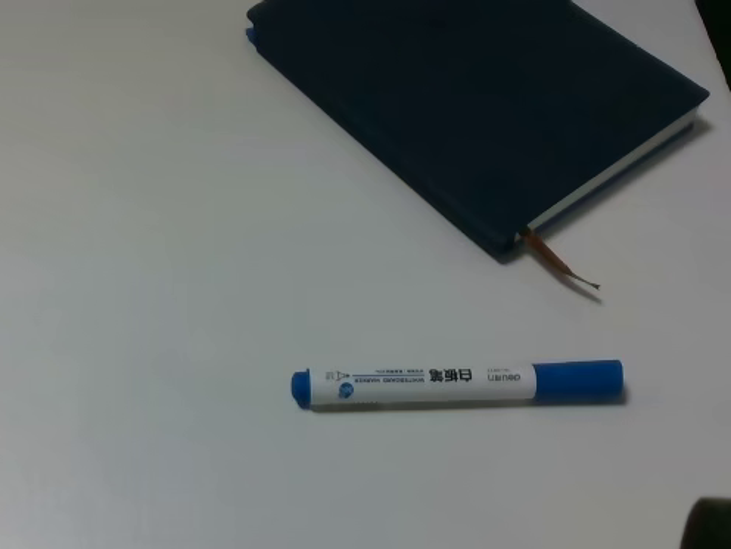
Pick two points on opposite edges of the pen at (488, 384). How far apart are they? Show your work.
Real size ≈ 14.2 cm
Edges: (292, 389), (622, 381)
Apparent size = √((622 - 292)² + (389 - 381)²) = 330 px
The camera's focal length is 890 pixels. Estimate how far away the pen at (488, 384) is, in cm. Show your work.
Distance = focal length × real size / apparent size = 890 × 14.2 / 330 = 38.3 cm
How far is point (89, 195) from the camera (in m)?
0.460
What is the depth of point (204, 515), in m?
0.363
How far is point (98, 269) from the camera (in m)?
0.434
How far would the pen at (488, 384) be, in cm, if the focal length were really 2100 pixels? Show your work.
Distance = focal length × real size / apparent size = 2100 × 14.2 / 330 = 90.4 cm
